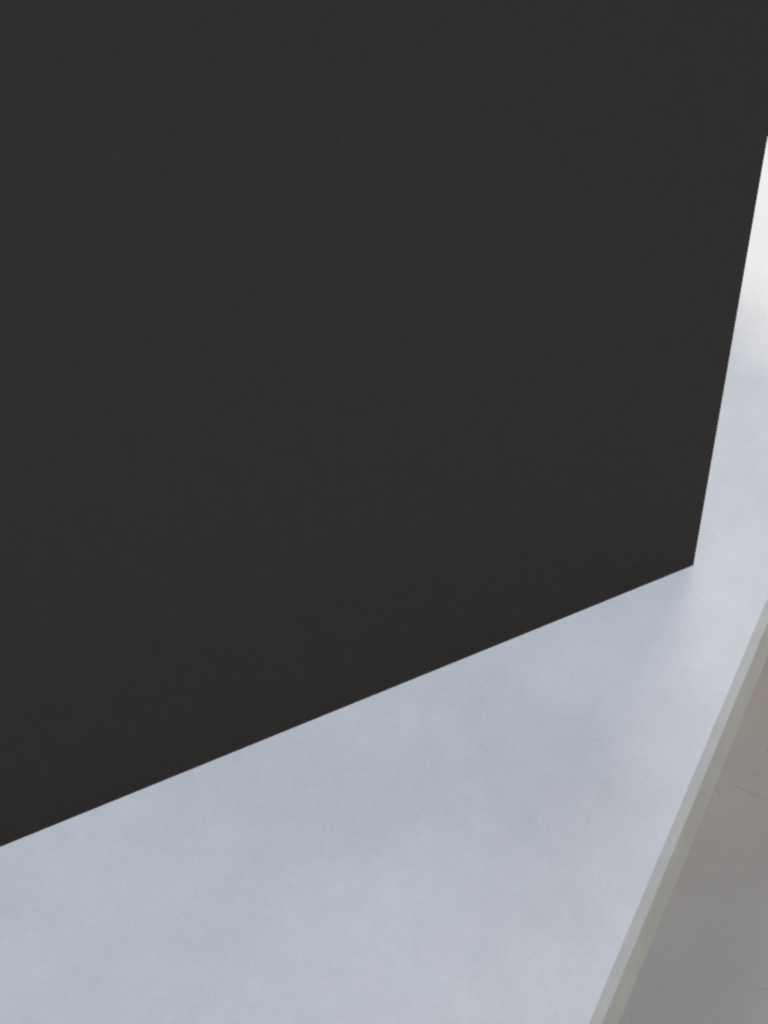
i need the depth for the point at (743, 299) 475mm
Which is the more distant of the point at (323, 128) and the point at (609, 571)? The point at (609, 571)
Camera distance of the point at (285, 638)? 341mm
